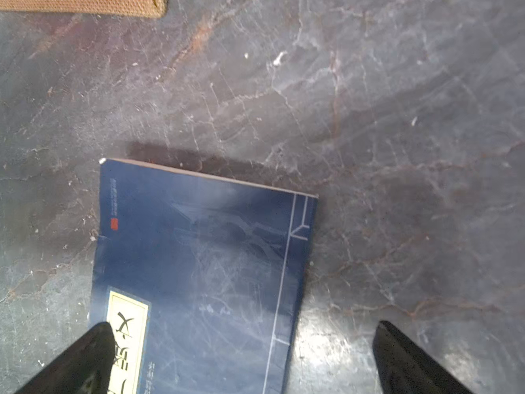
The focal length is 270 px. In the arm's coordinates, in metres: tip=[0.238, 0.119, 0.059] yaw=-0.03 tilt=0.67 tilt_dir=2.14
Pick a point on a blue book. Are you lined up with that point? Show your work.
Blue book: at (203, 247)
Spot straight below the gripper: (279, 308)
Error right in the picture ≈ -0.042 m
Error up in the picture ≈ 0.026 m
Picture right, in the arm's axes = (cos(yaw), sin(yaw)) = (cos(-0.03), sin(-0.03)) = (1.000, -0.030)
Picture up, in the arm's axes = (-sin(yaw), cos(yaw)) = (0.030, 1.000)
Move = error right × picture right + error up × picture up = -0.042 × (1.000, -0.030) + 0.026 × (0.030, 1.000) = (-0.041, 0.027) m
New position = tip + move = (0.238, 0.119) + (-0.041, 0.027) = (0.197, 0.146) m
Distance to move = √((-0.041)² + 0.027²) = 0.049 m
Lined up (within 0.02 m)? 0.049 ≥ 0.02, so no
